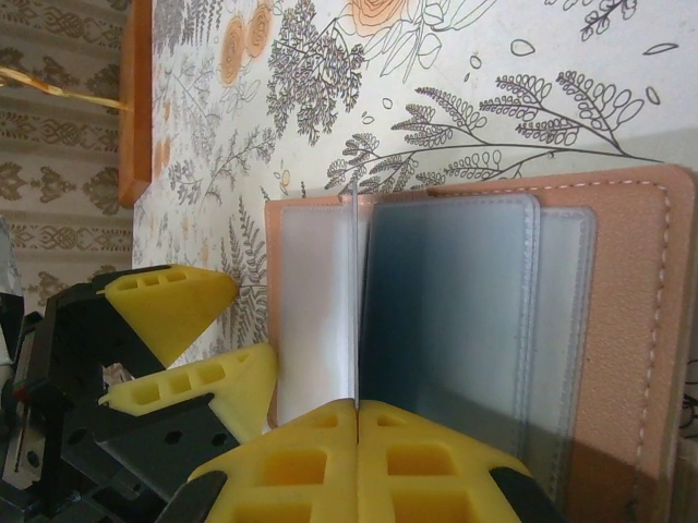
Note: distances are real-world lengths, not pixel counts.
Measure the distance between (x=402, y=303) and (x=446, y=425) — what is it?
3.2 centimetres

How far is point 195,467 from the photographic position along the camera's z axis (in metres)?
0.156

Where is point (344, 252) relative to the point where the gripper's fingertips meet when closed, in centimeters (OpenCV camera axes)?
(-0.4, -3.8, 4.1)

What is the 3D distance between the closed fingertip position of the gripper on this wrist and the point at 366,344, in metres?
0.036

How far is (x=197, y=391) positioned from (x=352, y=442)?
10.1cm

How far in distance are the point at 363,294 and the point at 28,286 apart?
0.611m

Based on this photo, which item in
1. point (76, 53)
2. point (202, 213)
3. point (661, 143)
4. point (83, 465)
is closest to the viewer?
point (661, 143)

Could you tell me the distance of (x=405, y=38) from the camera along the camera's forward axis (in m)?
0.129

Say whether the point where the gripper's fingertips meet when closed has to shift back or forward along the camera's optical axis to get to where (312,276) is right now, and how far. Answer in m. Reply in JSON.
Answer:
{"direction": "forward", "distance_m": 0.059}

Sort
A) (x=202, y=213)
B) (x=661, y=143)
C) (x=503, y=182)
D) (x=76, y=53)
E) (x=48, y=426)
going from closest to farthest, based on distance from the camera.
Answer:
(x=661, y=143) → (x=503, y=182) → (x=48, y=426) → (x=202, y=213) → (x=76, y=53)

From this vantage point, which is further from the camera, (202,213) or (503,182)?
(202,213)

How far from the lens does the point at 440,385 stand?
10.4 cm

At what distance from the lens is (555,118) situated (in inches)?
3.54

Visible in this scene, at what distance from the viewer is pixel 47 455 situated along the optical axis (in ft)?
0.493

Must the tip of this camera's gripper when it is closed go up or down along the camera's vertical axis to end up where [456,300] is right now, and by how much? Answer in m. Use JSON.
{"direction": "up", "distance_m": 0.026}

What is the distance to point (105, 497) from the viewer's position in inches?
5.91

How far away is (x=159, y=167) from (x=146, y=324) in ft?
0.829

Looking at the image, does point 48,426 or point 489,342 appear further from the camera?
point 48,426

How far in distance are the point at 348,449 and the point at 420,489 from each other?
0.015 metres

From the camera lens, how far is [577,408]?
3.02 inches

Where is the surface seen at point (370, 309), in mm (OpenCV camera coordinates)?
(5, 14, 127)

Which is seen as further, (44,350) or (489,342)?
(44,350)

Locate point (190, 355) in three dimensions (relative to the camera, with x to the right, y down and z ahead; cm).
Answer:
(-12.2, 7.1, 32.0)

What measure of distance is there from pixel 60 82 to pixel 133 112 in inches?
7.65

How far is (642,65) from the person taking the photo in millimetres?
77

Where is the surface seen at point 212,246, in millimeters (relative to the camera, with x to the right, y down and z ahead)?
(-92, -9, 281)

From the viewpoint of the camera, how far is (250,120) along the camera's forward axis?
23.0cm
